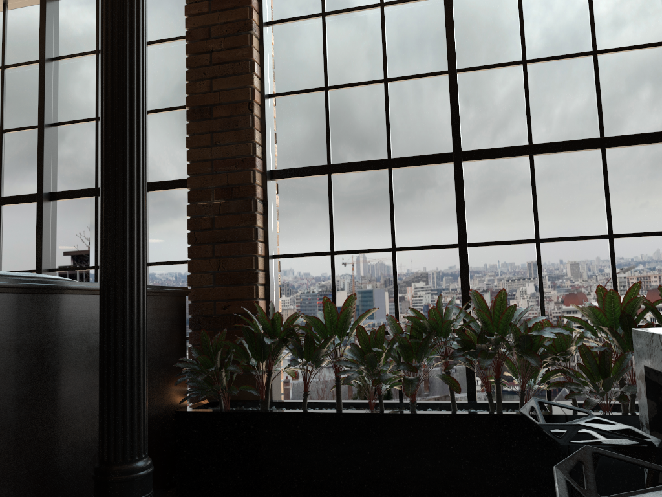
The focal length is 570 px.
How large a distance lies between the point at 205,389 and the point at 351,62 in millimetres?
2218

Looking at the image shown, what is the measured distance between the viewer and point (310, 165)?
3708 millimetres

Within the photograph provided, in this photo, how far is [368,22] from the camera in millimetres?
3698

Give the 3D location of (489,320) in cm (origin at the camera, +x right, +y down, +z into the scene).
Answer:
(77, 35, 280)

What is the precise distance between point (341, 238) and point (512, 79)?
1.41 m

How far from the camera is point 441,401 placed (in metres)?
3.15

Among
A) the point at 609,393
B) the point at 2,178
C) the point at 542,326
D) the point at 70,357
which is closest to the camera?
the point at 70,357

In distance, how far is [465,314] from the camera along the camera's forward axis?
9.93 ft

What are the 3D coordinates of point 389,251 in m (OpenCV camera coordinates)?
(0.36, 0.02, 3.52)

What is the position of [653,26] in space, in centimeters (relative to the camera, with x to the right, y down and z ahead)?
(184, -127, 327)

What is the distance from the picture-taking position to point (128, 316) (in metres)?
2.48

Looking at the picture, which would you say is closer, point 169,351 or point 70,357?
point 70,357

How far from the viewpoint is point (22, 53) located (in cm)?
437

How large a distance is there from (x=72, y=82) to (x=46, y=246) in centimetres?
122

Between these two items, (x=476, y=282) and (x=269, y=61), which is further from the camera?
(x=269, y=61)

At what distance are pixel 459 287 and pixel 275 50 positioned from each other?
1.98m

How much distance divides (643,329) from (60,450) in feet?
7.51

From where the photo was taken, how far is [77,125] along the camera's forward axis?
13.7ft

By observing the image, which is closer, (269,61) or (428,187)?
(428,187)

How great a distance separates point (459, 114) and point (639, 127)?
3.28ft

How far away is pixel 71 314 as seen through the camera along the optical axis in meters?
2.55

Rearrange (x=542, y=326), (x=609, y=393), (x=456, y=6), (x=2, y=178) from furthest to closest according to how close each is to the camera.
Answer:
(x=2, y=178)
(x=456, y=6)
(x=609, y=393)
(x=542, y=326)

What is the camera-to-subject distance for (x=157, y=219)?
3.95 m
